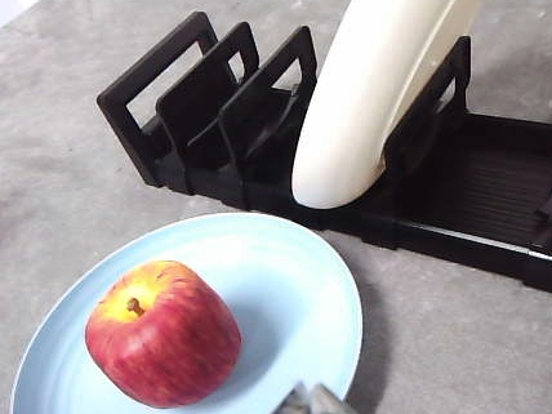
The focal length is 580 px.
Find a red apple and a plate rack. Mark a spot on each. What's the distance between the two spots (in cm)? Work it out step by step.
Red apple: pixel (164, 334), depth ≈ 25.7 cm
Plate rack: pixel (480, 190), depth ≈ 36.2 cm
Gap across the image ≈ 18.9 cm
Depth gap = 36.2 - 25.7 = 10.5 cm
Distance = √(gap across the image² + depth gap²) = √(18.9² + 10.5²) = 21.6 cm
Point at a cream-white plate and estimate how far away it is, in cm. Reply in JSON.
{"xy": [383, 79], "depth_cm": 24.3}
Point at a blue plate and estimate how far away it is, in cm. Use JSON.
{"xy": [288, 306], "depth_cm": 33.9}
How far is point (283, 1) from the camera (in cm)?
60.9
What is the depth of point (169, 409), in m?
0.315
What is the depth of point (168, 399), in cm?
27.7
